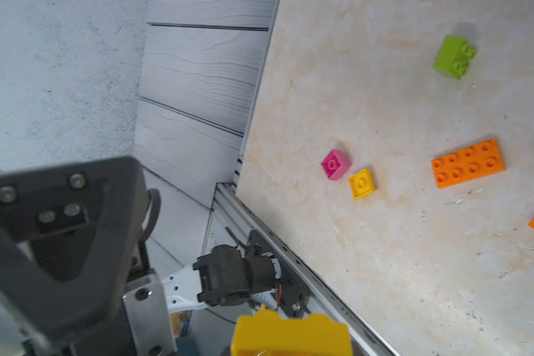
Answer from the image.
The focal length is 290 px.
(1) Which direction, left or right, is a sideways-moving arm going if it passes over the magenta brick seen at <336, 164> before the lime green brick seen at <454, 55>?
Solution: Right.
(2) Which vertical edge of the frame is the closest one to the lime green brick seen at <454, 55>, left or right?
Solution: Right.
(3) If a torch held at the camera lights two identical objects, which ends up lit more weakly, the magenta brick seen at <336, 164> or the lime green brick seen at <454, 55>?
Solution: The magenta brick.
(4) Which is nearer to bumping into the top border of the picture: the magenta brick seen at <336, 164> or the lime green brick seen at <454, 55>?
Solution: The lime green brick.
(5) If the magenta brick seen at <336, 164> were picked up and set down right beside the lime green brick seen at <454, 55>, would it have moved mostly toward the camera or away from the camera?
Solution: Toward the camera.
